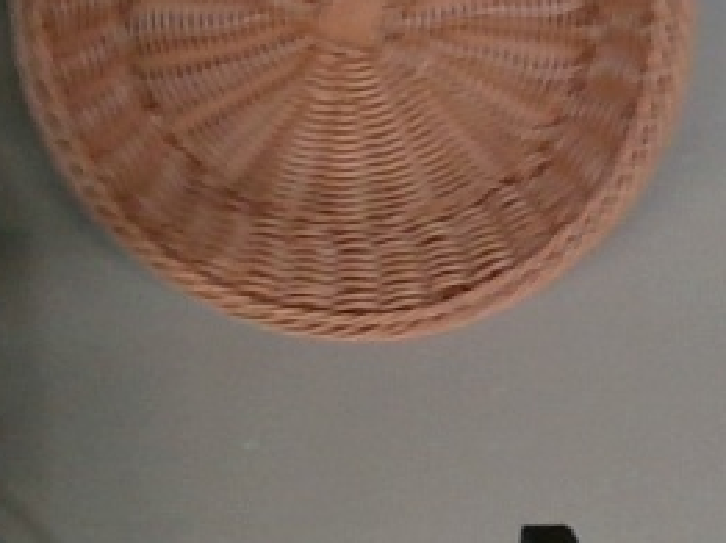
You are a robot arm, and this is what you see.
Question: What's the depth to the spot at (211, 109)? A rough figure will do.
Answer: Its depth is about 52 cm.

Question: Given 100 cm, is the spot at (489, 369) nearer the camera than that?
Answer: yes

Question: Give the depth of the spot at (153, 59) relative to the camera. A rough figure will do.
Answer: I'd say 51 cm.

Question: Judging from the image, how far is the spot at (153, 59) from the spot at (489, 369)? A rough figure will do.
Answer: roughly 24 cm

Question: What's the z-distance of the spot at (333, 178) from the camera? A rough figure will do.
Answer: The depth is 53 cm.

